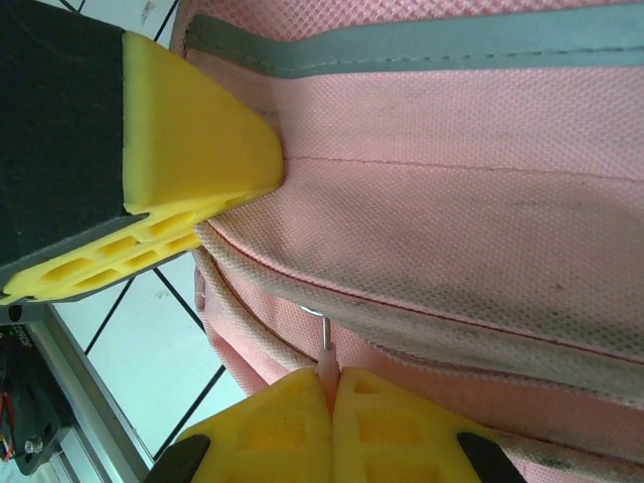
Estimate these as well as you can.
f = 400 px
far object the spot at pixel column 271, row 344 vs the bag @ column 453, row 201: spot at pixel column 271, row 344
farther object (the spot at pixel column 289, row 332 | the spot at pixel column 21, row 103): spot at pixel column 289, row 332
the spot at pixel column 559, row 71 camera depth (cm): 7.1
the spot at pixel column 548, row 289 z distance from camera (cm): 7.3
the spot at pixel column 487, row 184 depth (cm): 8.1
distance camera to the spot at pixel column 398, row 265 (cm): 8.4
true distance the bag @ column 453, row 201 to the spot at pixel column 398, row 265 (cm): 1.8
